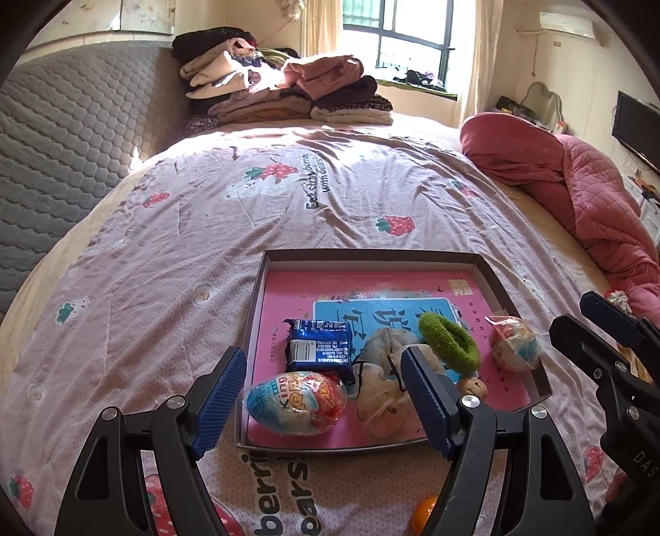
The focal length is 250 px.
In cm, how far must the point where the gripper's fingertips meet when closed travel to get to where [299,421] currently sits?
6.9

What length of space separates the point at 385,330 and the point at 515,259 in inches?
12.37

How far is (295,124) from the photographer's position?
887 millimetres

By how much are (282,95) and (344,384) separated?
1.220m

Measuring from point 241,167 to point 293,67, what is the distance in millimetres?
737

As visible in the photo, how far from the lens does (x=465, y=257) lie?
32.3cm

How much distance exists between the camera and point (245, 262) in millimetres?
324

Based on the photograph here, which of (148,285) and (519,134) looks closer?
(148,285)

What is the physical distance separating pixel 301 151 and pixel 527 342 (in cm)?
63.2

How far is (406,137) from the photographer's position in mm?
804

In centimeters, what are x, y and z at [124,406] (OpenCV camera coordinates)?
(-20.6, 12.6, 17.5)

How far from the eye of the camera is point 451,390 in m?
0.080

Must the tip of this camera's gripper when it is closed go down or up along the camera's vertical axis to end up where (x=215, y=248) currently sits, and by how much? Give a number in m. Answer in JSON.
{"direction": "up", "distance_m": 0.085}

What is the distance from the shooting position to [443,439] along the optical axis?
0.064 m

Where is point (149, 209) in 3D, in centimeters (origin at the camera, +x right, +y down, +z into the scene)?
(-35.8, -14.9, 40.9)

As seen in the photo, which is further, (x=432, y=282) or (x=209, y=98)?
(x=209, y=98)

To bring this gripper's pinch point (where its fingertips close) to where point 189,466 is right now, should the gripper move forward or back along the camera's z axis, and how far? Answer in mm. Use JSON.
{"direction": "back", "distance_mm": 84}

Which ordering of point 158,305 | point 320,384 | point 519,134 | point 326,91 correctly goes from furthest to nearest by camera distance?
point 326,91, point 519,134, point 158,305, point 320,384

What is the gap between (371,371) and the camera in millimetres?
182

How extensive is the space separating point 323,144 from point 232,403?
2.341 feet

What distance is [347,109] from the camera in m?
0.935

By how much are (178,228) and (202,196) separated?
10.2cm

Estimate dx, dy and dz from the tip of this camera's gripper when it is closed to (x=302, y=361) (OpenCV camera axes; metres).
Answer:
(-0.020, 0.032, 0.078)

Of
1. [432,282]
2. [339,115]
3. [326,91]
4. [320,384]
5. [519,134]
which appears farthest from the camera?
[339,115]

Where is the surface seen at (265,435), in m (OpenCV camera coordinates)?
(-0.050, 0.125, 0.178)

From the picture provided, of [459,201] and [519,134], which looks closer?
[459,201]

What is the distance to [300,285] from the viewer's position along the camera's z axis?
304 mm
